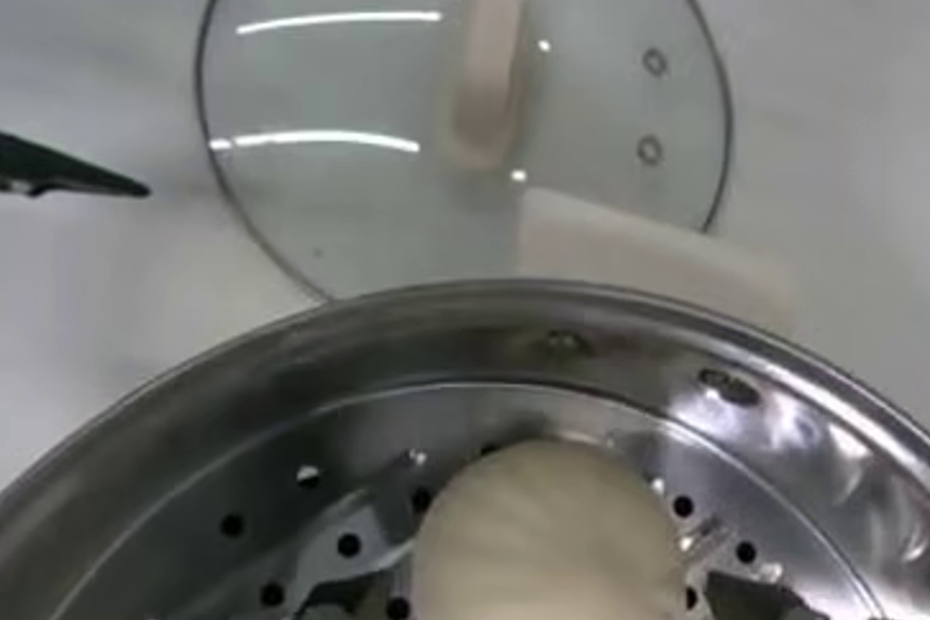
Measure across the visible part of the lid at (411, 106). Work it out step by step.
Real span ≈ 28.4 cm
Edges: (201, 106), (728, 106)
Span in the image = 728 − 201 = 527 px
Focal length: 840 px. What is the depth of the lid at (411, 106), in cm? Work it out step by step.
Distance = focal length × real span ÷ span in the image = 840 × 28.4 ÷ 527 = 45.3 cm
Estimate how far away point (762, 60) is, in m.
0.489
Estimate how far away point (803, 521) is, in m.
0.259
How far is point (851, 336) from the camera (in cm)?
45.7
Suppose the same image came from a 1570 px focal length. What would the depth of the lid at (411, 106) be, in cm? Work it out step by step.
Distance = focal length × real span ÷ span in the image = 1570 × 28.4 ÷ 527 = 84.6 cm
